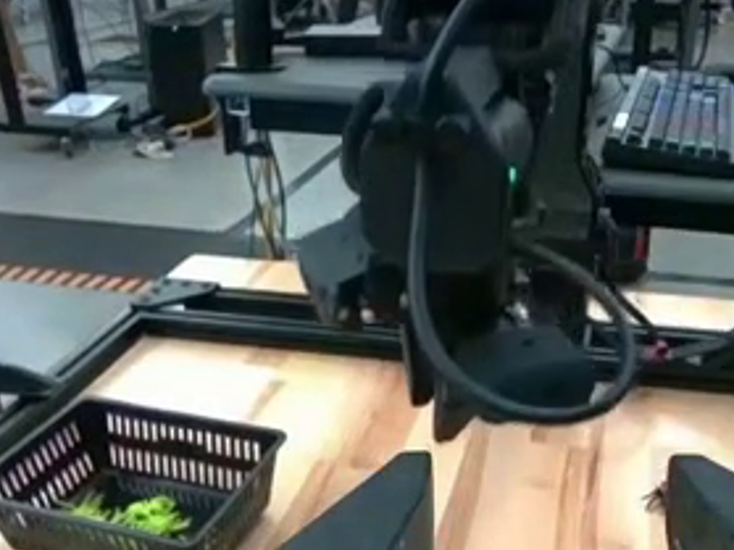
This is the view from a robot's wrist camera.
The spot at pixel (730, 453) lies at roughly 57.4 centimeters from the camera.
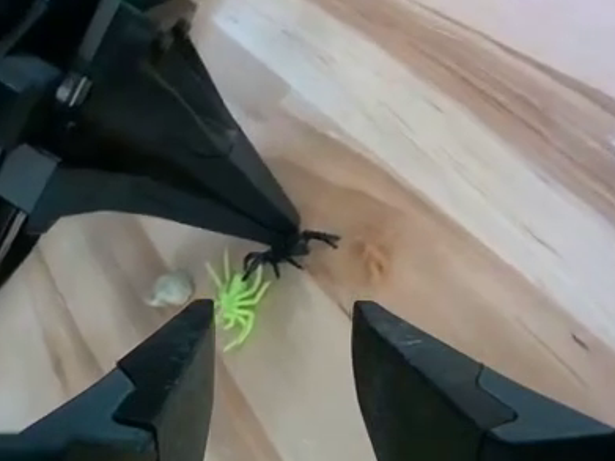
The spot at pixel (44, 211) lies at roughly 14.2 centimeters from the camera.
